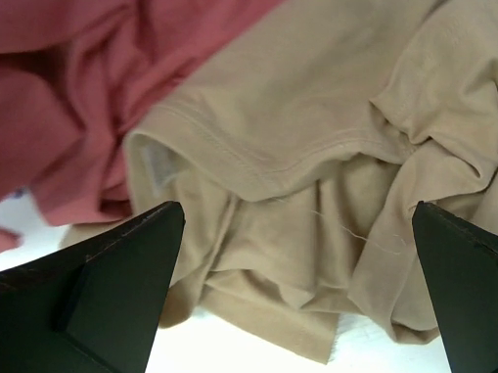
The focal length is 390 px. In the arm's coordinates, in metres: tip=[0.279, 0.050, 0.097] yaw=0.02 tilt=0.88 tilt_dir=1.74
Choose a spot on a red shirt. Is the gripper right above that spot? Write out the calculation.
Red shirt: at (75, 32)
Where the gripper would land: (318, 196)
Offset right in the image ≈ -0.144 m
Offset up in the image ≈ 0.097 m
Image right, in the arm's axes = (cos(yaw), sin(yaw)) = (cos(0.02), sin(0.02)) = (1.000, 0.020)
Image up, in the arm's axes = (-sin(yaw), cos(yaw)) = (-0.020, 1.000)
Move = offset right × image right + offset up × image up = -0.144 × (1.000, 0.020) + 0.097 × (-0.020, 1.000) = (-0.146, 0.094) m
Target = tip + move = (0.279, 0.050) + (-0.146, 0.094) = (0.133, 0.144) m
Length of the move = √((-0.146)² + 0.094²) = 0.174 m
Lined up (within 0.02 m)? 0.174 ≥ 0.02, so no
